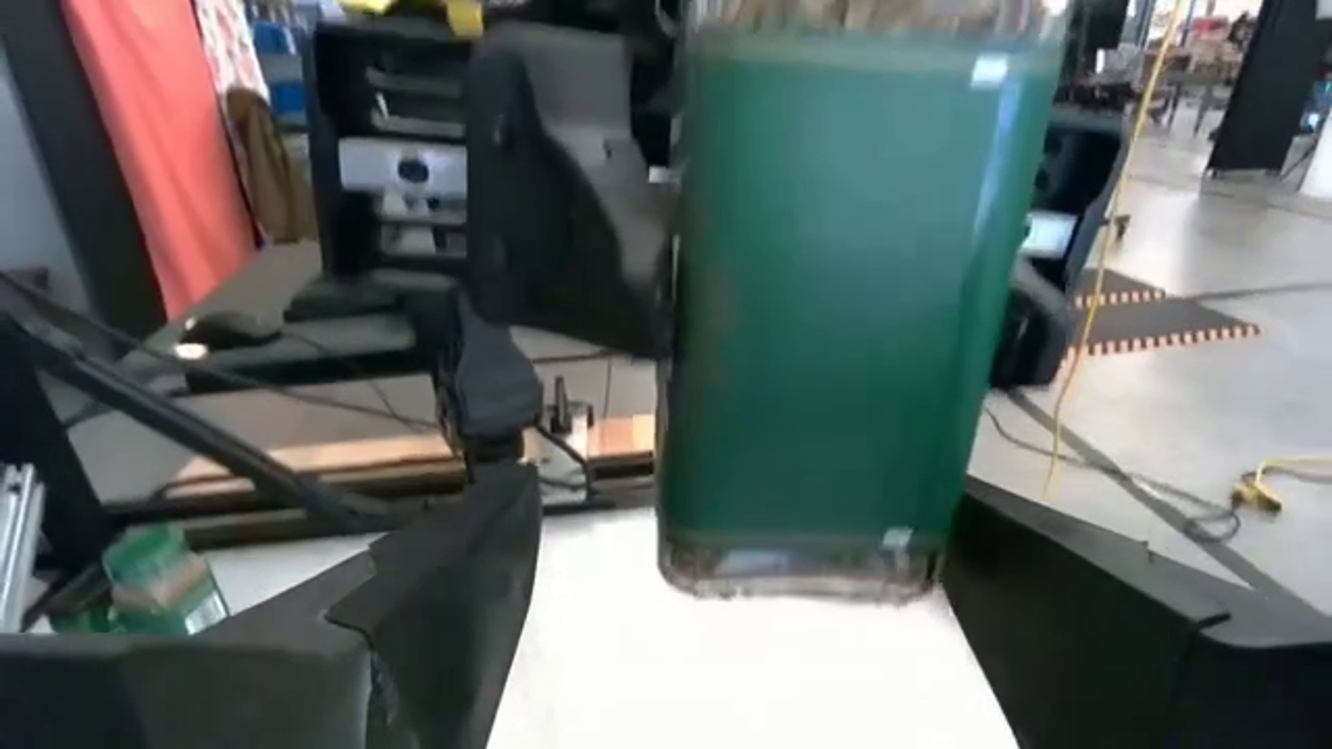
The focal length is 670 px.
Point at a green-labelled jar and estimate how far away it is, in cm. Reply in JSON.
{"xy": [866, 102], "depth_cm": 7.3}
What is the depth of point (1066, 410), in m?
2.472
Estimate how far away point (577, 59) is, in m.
0.131
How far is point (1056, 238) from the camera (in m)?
0.169
